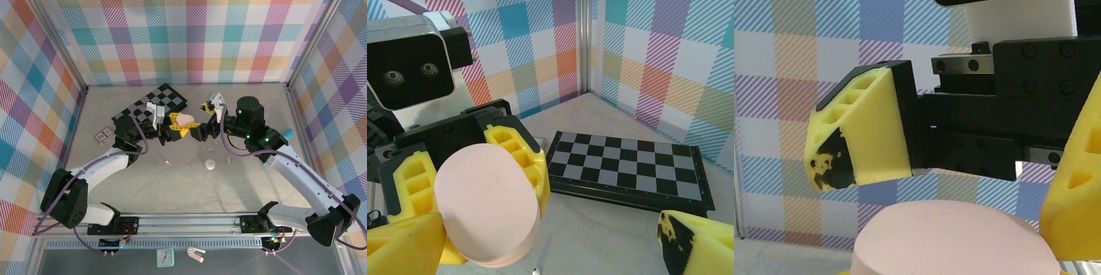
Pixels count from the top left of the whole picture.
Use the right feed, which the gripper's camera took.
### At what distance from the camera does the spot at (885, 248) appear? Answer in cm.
6.6

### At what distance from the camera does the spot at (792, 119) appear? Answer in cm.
76.1

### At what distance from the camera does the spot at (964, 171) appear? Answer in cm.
18.4

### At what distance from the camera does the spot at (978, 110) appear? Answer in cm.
16.7

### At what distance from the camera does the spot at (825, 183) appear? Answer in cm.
13.7

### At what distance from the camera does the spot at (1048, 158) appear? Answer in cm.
15.8

